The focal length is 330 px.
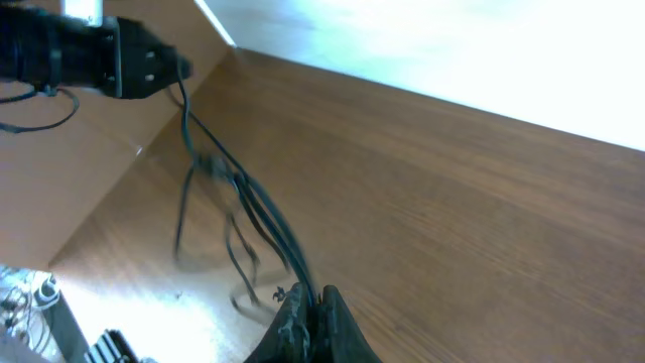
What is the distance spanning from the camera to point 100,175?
2.882 ft

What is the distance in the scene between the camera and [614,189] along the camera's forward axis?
1.490 ft

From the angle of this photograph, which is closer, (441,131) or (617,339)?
(617,339)

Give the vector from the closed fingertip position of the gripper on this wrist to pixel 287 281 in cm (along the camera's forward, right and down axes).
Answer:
(48.0, -5.6, 14.2)

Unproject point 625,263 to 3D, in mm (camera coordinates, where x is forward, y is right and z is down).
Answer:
(411, 388, 105)

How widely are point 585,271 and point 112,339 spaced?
32.03 inches

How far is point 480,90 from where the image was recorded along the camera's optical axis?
0.56m

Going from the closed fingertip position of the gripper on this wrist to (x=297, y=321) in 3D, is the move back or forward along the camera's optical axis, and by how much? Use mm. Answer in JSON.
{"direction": "back", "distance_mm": 25}

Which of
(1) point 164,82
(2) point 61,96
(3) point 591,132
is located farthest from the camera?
(2) point 61,96

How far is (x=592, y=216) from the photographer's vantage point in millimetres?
448

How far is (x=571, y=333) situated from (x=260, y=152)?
2.045 ft

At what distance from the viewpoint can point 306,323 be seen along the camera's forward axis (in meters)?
0.08

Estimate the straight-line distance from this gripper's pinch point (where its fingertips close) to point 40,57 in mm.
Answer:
280

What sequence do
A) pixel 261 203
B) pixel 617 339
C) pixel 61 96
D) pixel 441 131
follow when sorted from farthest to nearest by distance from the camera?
1. pixel 61 96
2. pixel 261 203
3. pixel 441 131
4. pixel 617 339

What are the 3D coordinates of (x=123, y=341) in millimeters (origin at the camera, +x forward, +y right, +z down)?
(649, -393, 321)

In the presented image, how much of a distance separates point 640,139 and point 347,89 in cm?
50.6

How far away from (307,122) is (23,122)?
0.63 meters

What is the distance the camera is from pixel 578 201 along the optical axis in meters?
0.46

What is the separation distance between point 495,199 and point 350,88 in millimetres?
391

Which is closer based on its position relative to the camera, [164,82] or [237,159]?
[164,82]

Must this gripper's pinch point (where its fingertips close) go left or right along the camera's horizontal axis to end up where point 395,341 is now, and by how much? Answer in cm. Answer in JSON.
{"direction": "right", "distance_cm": 10.9}

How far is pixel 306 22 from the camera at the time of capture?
0.68 metres

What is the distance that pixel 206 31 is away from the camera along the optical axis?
95.3 cm

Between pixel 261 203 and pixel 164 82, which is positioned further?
pixel 261 203

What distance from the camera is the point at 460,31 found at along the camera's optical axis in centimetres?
48.2

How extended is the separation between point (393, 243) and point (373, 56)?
14.54 inches

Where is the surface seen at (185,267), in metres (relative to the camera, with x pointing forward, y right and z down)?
(0.676, -0.277, 0.180)
